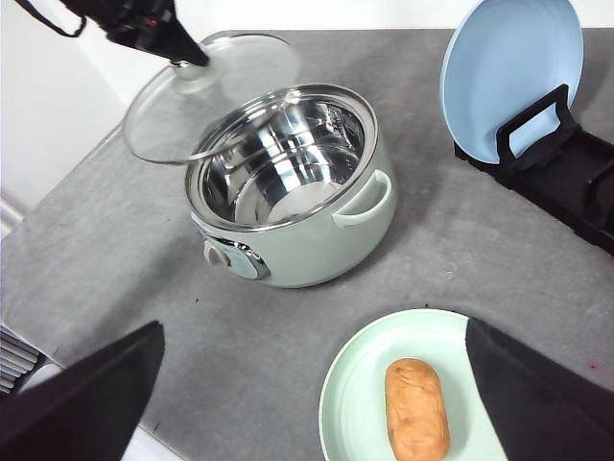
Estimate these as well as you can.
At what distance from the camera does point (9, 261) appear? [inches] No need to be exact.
About 30 inches from the camera.
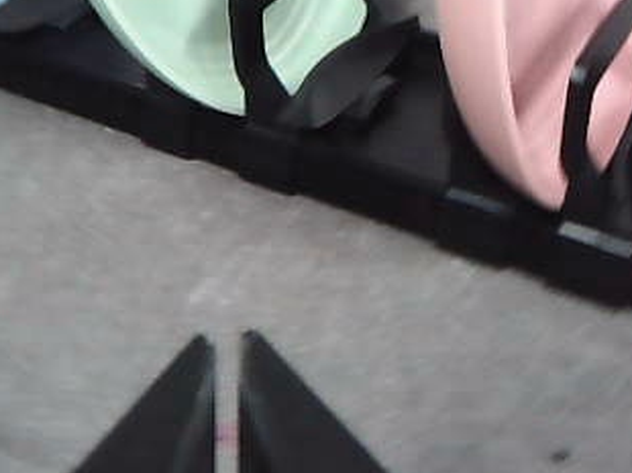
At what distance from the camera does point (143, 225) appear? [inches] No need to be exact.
About 13 inches from the camera.
